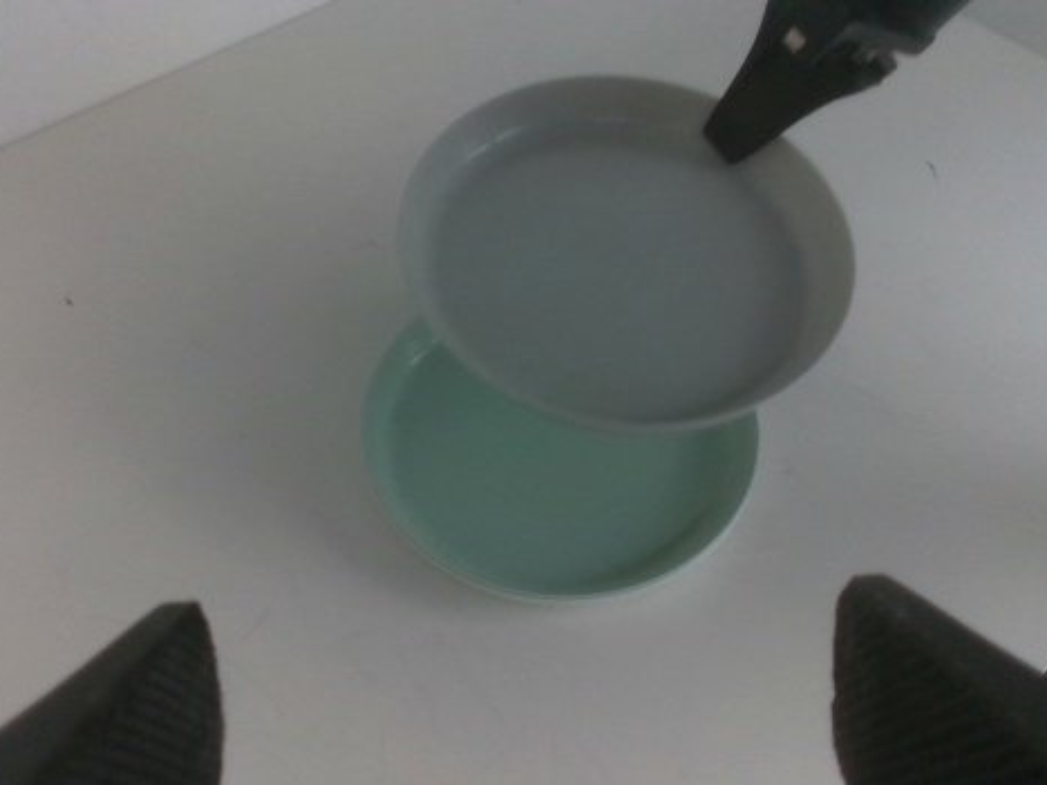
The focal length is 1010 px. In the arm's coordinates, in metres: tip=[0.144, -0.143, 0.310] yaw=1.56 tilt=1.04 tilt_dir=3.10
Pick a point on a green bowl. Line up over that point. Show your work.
Green bowl: at (560, 511)
Going straight down, the gripper lands: below the image
Error right in the image ≈ 0.035 m
Error up in the image ≈ 0.200 m
Image right, in the arm's axes = (cos(yaw), sin(yaw)) = (cos(1.56), sin(1.56)) = (0.011, 1.000)
Image up, in the arm's axes = (-sin(yaw), cos(yaw)) = (-1.000, 0.011)
Move = error right * image right + error up * image up = 0.035 * (0.011, 1.000) + 0.200 * (-1.000, 0.011) = (-0.200, 0.037) m
New position = tip + move = (0.144, -0.143) + (-0.200, 0.037) = (-0.056, -0.106) m
Distance to move = sqrt((-0.200)^2 + 0.037^2) = 0.203 m
Lined up to begin with (within 0.02 m)? 0.203 >= 0.02, so no
